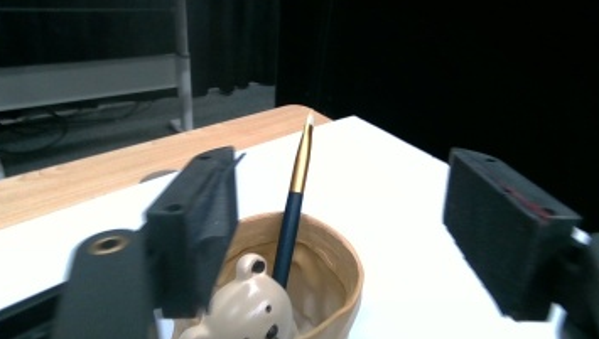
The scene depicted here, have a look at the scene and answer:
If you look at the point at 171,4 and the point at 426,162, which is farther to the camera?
the point at 171,4

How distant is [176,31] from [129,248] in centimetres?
162.3

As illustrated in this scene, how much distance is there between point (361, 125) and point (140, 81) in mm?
1362

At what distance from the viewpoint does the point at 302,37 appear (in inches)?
47.99

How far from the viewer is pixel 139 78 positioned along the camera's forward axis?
1.542 m

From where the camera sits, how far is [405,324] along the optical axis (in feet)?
0.742

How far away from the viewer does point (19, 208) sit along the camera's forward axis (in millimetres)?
296

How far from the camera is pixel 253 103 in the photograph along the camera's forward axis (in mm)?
2128

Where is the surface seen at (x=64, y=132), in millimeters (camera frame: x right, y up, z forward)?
(-1057, 169, 1651)

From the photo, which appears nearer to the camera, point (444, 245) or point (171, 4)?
point (444, 245)

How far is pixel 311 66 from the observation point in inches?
48.74

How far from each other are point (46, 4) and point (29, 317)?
5.188ft

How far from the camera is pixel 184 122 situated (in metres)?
1.679

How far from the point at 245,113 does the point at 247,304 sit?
76.91 inches

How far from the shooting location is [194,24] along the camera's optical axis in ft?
6.070

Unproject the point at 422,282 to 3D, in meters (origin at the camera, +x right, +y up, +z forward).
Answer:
(0.086, -0.079, 0.256)

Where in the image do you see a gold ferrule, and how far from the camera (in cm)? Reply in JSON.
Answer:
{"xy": [301, 164], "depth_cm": 17.4}

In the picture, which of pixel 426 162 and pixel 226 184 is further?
pixel 426 162
